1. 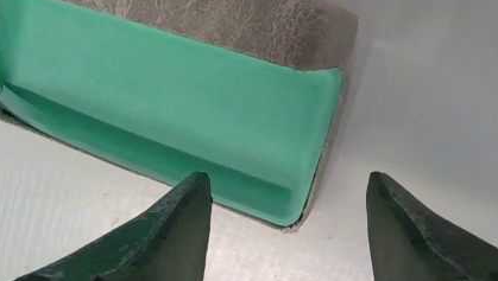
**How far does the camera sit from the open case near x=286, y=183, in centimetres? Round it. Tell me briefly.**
Around 20 cm.

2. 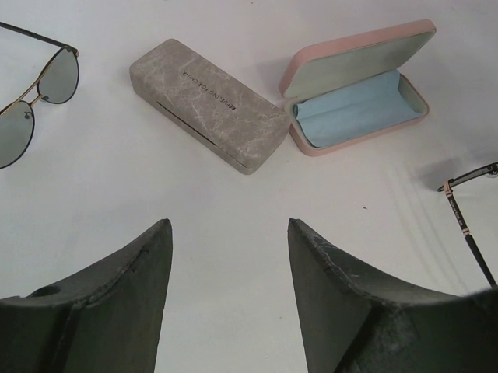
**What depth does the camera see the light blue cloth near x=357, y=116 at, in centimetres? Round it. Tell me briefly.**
37 cm from the camera.

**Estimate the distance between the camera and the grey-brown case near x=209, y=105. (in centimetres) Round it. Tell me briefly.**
Somewhere near 31 cm.

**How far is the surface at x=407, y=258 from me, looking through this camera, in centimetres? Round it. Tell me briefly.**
31 cm, roughly.

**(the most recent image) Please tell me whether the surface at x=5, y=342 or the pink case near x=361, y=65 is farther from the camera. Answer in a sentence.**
It would be the pink case near x=361, y=65.

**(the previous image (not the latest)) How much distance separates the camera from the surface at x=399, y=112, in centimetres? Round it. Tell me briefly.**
Roughly 19 cm.

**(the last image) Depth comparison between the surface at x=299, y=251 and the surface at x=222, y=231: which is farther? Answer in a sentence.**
The farther one is the surface at x=222, y=231.

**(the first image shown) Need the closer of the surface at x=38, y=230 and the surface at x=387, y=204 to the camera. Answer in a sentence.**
The surface at x=387, y=204 is the nearer one.

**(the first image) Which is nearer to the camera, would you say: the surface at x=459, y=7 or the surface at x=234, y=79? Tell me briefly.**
the surface at x=459, y=7

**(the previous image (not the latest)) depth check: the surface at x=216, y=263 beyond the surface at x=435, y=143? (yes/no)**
yes

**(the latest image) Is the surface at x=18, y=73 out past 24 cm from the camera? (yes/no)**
yes

